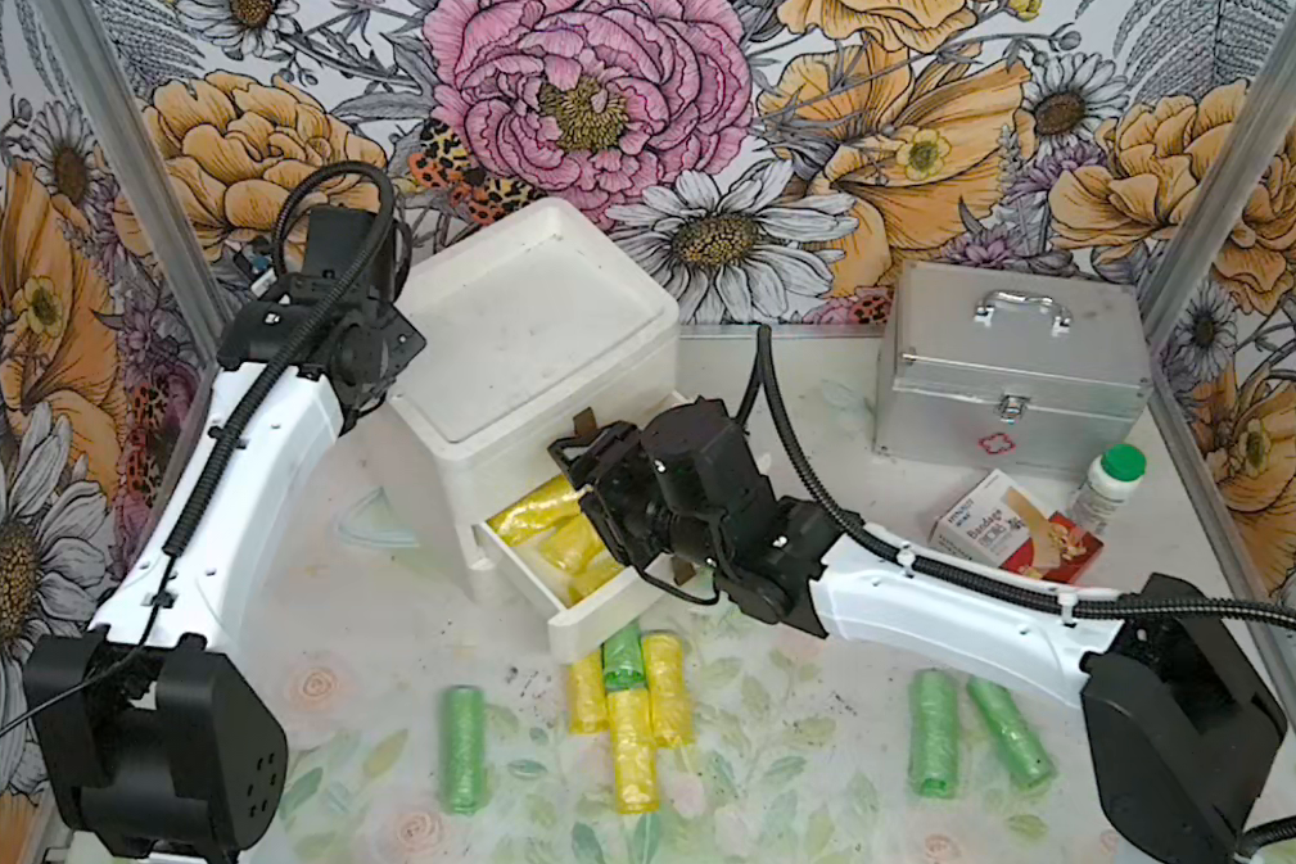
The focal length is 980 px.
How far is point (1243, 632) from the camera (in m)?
0.982
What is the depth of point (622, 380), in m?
0.887
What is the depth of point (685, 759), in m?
0.890
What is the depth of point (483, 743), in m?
0.893
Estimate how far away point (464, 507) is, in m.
0.848
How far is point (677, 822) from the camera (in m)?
0.857
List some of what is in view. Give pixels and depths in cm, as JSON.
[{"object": "yellow bag roll", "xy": [667, 717], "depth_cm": 88.6}, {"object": "white bottle green cap", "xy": [1115, 474], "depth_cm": 98.2}, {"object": "silver aluminium case", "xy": [978, 365], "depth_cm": 100.0}, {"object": "yellow bag roll front", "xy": [632, 711], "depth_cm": 89.9}]
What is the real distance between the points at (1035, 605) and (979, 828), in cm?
42.7
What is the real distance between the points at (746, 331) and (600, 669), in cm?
53.4
